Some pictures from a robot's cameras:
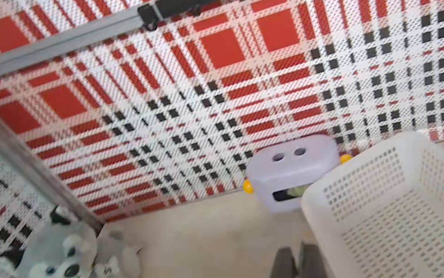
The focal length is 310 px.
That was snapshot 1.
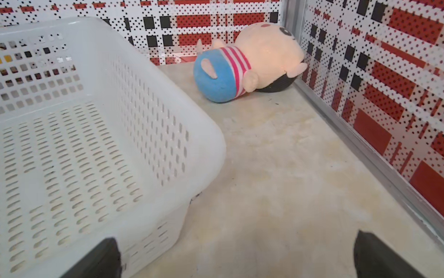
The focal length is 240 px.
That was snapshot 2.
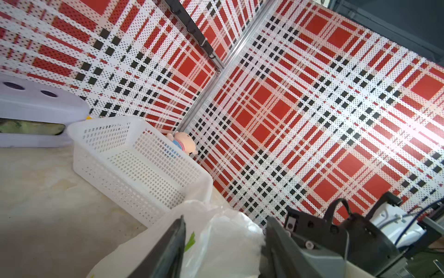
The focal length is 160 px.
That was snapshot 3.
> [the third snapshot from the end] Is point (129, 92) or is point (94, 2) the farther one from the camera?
point (129, 92)
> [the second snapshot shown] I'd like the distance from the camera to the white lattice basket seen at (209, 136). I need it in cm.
16.1 centimetres
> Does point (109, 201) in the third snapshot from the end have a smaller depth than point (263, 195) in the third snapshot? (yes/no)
no
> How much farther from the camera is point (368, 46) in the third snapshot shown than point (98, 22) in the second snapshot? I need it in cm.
31.4 centimetres
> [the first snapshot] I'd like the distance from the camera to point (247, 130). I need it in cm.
74.3 centimetres
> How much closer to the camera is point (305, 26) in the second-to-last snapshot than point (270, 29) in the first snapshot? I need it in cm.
9.6 centimetres
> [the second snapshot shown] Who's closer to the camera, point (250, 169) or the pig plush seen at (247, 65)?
point (250, 169)
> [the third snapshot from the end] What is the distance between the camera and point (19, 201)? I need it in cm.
84.5 centimetres
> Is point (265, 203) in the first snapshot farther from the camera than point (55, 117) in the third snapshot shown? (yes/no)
yes
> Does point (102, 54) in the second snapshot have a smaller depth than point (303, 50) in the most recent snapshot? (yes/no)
yes
